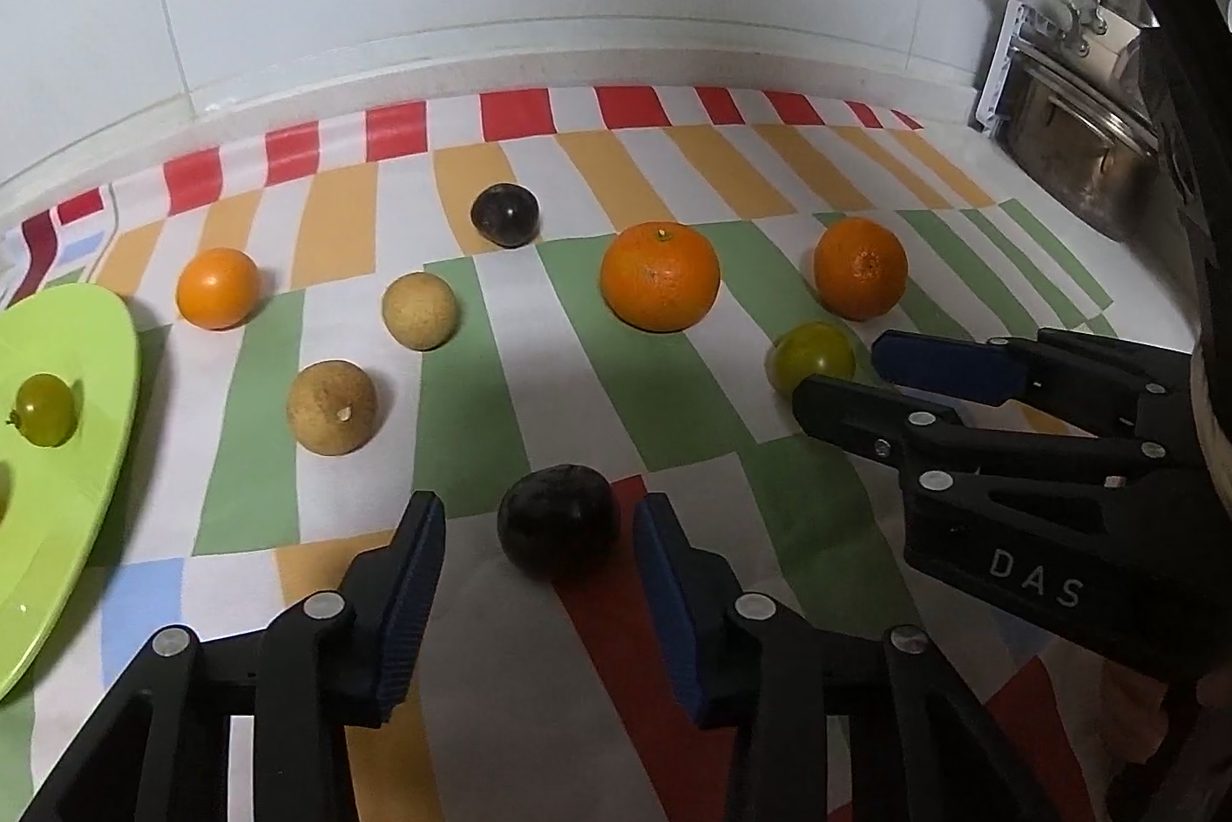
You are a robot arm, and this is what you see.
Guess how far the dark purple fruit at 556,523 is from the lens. 11.9 centimetres, roughly.
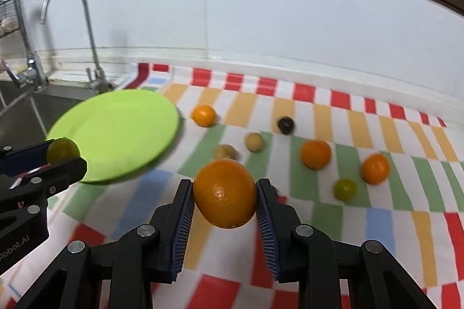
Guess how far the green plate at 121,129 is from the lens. 35.1 centimetres, roughly.
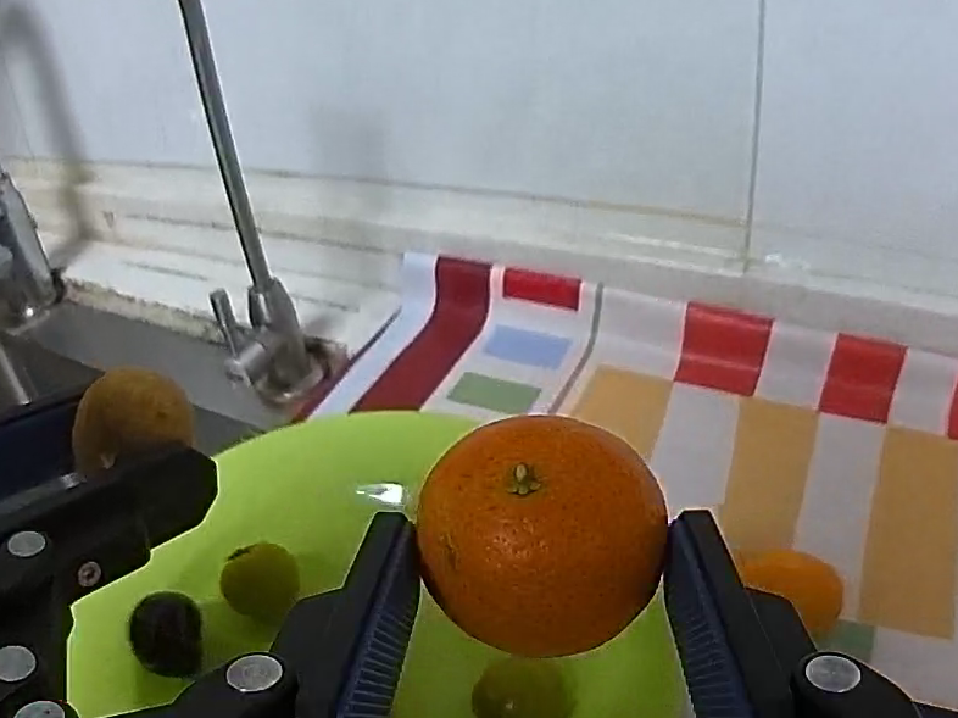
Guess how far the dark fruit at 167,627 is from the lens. 21.7 centimetres, roughly.
